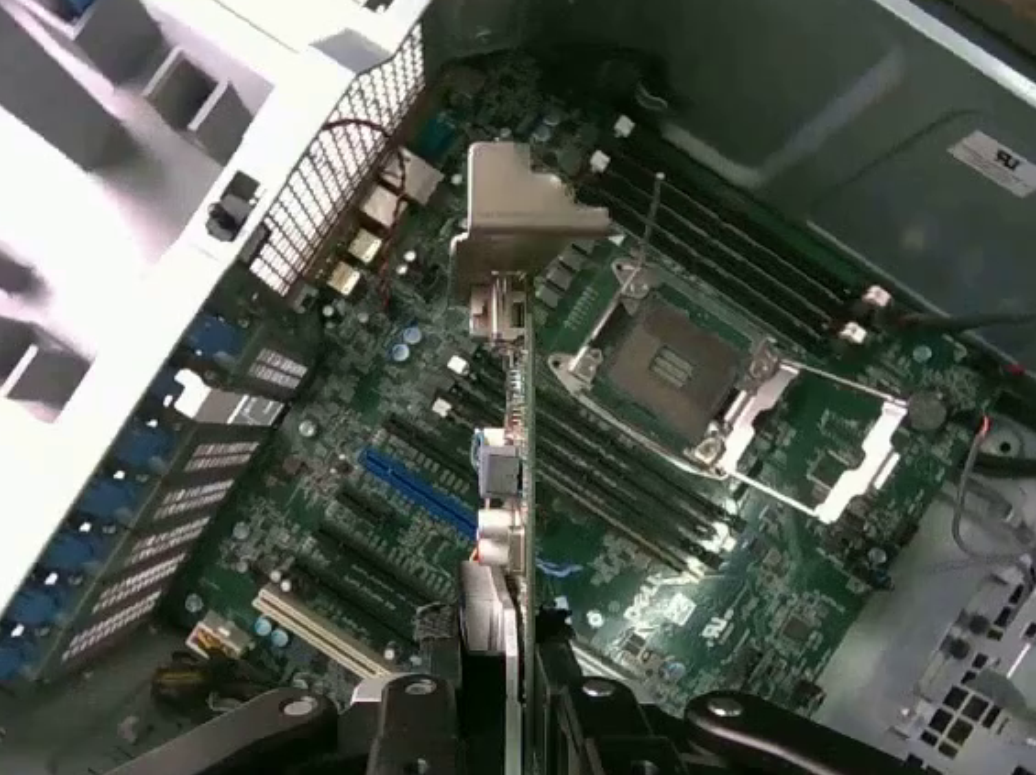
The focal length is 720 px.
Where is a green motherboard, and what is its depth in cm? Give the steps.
Pixel: (697, 585)
Edge pixels: (322, 321), (855, 618)
Apparent size = √((855 − 322)² + (618 − 321)²) = 610 px
Real size ≈ 29.6 cm
Distance = focal length × real size ÷ apparent size = 720 × 29.6 ÷ 610 = 34.9 cm
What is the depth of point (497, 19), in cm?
27.6
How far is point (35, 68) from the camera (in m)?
0.292
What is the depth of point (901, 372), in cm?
34.9
